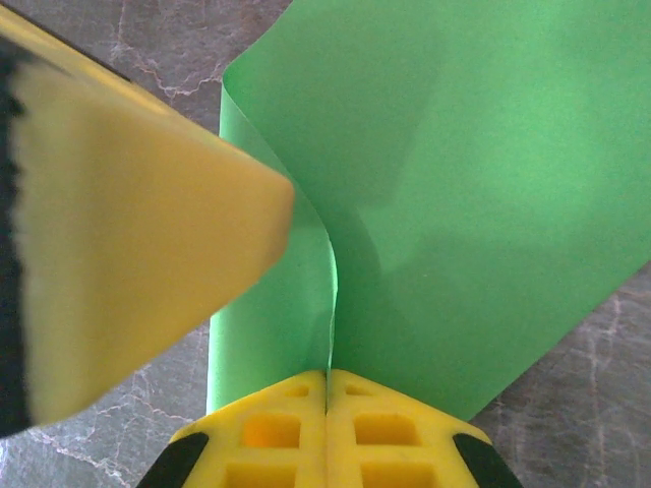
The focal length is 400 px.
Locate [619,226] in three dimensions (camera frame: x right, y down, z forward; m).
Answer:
(0.058, -0.003, 0.078)

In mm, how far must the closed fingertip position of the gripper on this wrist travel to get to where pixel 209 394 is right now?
35

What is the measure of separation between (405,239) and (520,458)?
5.2 centimetres

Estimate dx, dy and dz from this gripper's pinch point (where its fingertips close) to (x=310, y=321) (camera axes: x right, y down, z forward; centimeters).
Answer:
(-0.5, -1.6, 0.2)

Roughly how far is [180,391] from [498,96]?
0.355ft

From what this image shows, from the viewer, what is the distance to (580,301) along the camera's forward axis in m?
0.080

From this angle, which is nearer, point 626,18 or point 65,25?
point 626,18

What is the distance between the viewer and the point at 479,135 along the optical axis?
8.7 cm

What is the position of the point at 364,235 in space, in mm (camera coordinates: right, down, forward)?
(8, -1, 94)

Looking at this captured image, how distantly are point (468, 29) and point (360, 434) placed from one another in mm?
88

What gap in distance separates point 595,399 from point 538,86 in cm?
6.5

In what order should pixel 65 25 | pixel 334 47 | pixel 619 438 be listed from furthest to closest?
1. pixel 65 25
2. pixel 334 47
3. pixel 619 438

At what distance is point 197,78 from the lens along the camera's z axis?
0.111m

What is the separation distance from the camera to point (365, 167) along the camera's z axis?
95 mm

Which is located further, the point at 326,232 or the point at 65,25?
the point at 65,25

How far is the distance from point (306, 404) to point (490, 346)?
41 millimetres

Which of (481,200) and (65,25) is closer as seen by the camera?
(481,200)

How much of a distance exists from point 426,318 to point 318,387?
2.8cm

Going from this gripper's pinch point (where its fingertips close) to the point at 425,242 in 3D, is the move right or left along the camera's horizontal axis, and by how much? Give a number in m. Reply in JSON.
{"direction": "right", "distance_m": 0.021}

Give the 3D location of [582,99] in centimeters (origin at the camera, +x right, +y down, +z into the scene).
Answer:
(5.2, -2.9, 8.1)

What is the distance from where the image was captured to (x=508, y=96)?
0.085 meters

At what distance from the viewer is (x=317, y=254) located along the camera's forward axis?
9.6 centimetres

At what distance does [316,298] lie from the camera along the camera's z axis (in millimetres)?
95

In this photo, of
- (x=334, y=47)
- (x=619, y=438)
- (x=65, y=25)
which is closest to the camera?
(x=619, y=438)

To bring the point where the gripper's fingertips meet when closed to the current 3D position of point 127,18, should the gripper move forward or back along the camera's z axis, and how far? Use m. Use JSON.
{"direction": "forward", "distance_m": 0.027}

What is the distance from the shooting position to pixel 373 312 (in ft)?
0.301

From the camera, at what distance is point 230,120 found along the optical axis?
10.7 cm
